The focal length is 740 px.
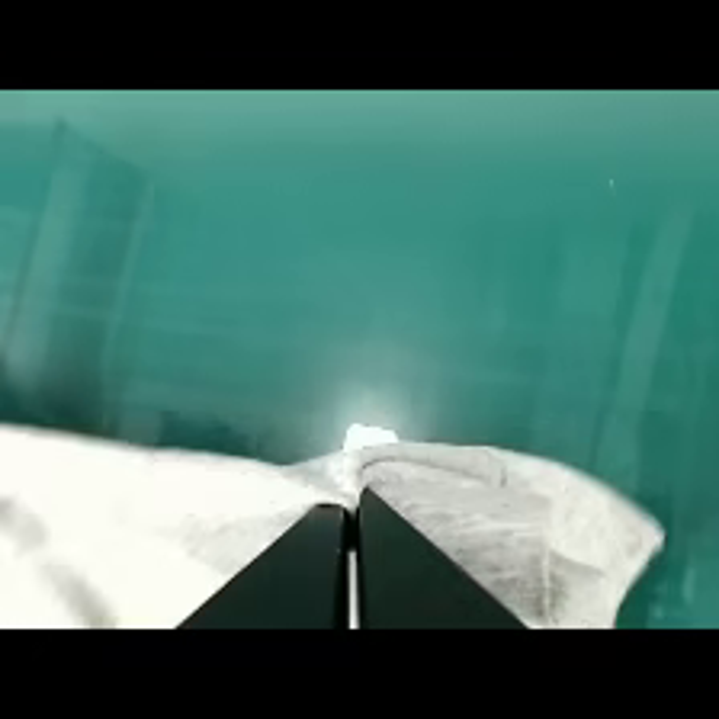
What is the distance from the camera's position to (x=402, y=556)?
0.129 meters

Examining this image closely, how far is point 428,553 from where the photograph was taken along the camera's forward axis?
0.131 metres

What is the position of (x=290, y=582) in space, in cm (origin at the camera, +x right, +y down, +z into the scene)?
(-0.3, 2.9, 11.8)

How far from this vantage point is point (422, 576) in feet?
0.398

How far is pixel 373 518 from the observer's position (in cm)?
14.8

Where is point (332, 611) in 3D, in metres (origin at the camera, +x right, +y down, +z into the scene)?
(0.003, 0.032, 0.111)

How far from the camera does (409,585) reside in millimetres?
118

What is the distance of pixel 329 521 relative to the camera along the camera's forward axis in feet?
0.478

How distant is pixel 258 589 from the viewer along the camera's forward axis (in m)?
0.115

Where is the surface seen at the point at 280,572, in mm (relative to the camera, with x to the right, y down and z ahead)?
(-5, 29, 121)

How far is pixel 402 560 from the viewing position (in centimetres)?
12.8

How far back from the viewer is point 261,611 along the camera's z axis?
10.8cm
